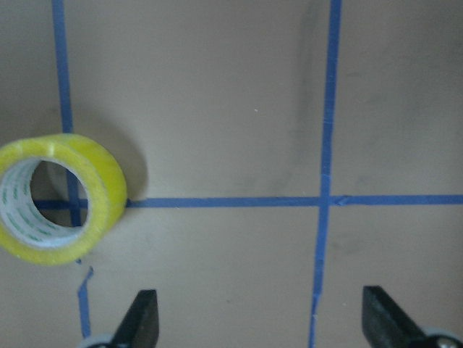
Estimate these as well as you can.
1. Is the tape at pixel (42, 242) within a radius of 20in around the gripper fingertips?
(A) No
(B) Yes
B
